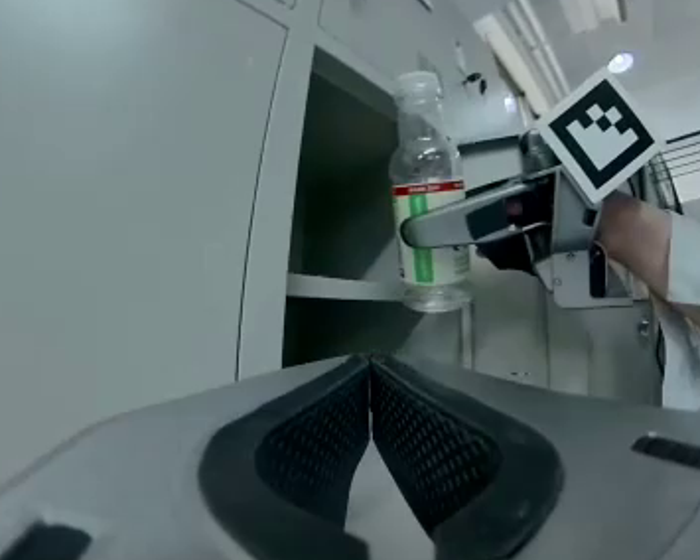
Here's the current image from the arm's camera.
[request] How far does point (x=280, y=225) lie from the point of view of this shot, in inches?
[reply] 7.9 inches
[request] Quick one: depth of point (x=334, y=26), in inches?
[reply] 9.4 inches
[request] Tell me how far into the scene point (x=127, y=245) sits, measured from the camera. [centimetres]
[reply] 13.8 centimetres
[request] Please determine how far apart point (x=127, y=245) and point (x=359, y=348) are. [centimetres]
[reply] 42.5 centimetres
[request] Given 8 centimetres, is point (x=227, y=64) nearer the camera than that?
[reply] No
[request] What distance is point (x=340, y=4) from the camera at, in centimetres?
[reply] 24.6 centimetres
